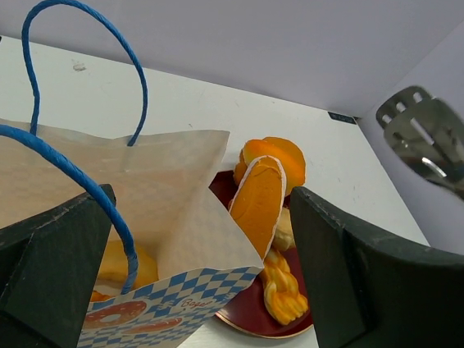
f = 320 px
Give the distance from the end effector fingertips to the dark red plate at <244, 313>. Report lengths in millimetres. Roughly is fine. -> 406 millimetres.
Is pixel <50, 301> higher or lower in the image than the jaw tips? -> Lower.
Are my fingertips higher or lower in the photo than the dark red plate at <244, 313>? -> Higher.
